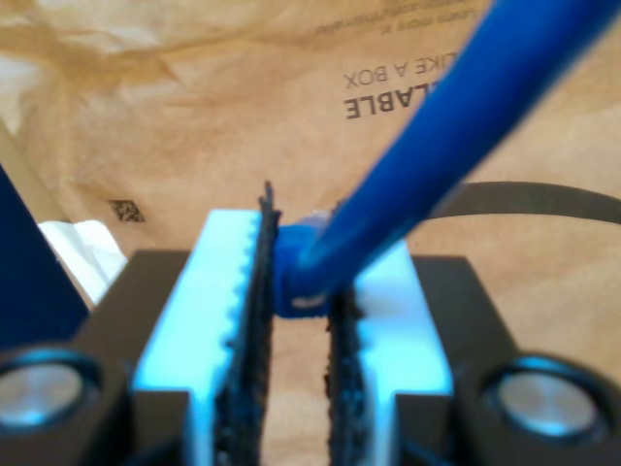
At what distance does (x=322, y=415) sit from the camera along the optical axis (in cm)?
47.7

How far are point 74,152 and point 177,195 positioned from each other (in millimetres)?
63

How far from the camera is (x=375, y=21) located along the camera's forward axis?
28.9cm

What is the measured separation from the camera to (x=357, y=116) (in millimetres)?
318

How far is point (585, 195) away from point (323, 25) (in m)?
0.18

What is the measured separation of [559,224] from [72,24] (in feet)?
0.95

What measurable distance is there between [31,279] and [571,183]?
1.147 ft

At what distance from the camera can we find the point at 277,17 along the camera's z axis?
292 millimetres

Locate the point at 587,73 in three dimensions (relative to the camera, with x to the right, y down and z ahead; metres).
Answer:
(0.135, -0.079, 0.299)

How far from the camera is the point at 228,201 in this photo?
356 millimetres

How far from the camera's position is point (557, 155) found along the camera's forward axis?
12.85 inches

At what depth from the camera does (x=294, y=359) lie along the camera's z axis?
17.50 inches

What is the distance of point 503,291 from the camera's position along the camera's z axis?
0.39m

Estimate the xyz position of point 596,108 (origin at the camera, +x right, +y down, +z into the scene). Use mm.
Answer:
(144, -64, 309)

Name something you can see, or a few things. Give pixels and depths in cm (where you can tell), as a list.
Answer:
- brown paper mailer (176, 108): 32.5 cm
- cable (456, 127)
